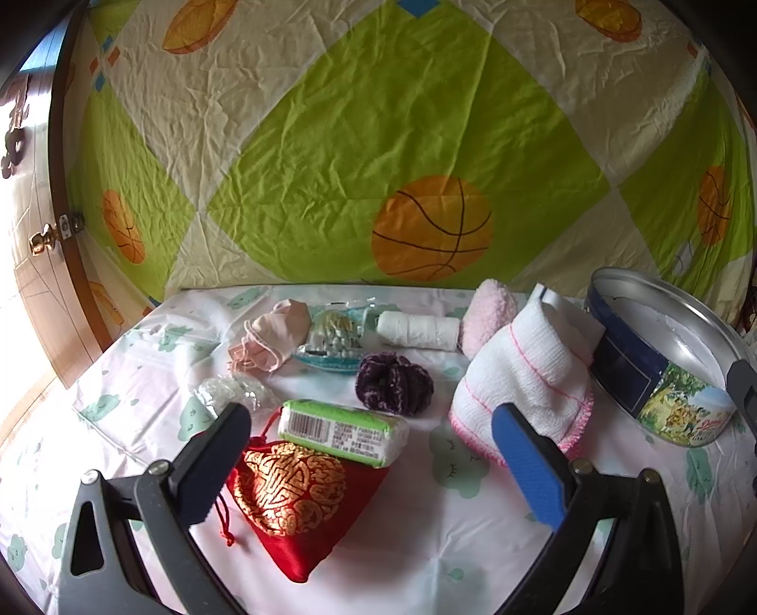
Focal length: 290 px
**Question:** How long is the white roll please?
**Answer:** 7.9 cm, roughly.

**Question:** Before I do anything, I need to know how wide the white roll is.
**Answer:** Probably around 3.1 cm.

**Question:** Tell me how far into the scene the purple scrunchie sits, measured from the camera.
**Answer:** Estimated at 20.2 cm.

**Question:** I'd like the distance from the camera to the white roll.
**Answer:** Approximately 27.6 cm.

